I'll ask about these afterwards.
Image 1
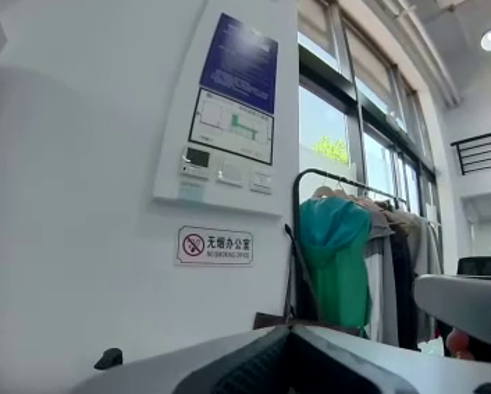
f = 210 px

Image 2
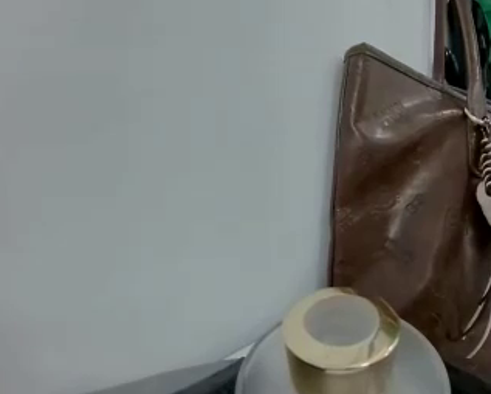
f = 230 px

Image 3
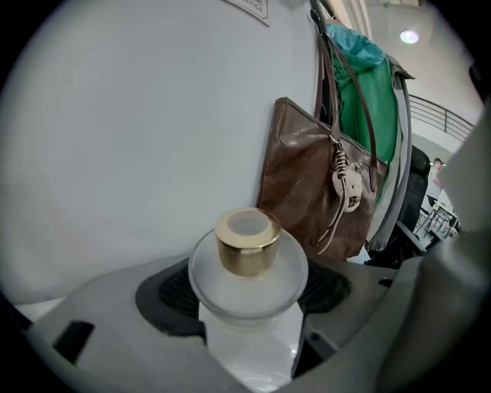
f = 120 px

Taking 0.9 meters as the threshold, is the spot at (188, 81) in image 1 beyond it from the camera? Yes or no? No.
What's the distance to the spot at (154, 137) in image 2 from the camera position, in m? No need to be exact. About 0.14 meters.
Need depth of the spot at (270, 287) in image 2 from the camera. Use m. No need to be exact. About 0.16 meters.
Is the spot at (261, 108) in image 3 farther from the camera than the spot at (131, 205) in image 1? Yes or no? No.
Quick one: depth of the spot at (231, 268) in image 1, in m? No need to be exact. About 0.65 meters.
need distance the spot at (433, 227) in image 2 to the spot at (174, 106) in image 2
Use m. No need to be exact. About 0.19 meters.
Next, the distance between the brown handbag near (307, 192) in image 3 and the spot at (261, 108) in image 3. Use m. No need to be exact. About 0.15 meters.
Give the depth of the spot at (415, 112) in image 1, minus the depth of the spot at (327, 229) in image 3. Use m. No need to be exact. 3.12 meters.
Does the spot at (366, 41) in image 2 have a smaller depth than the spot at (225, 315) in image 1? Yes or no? Yes.
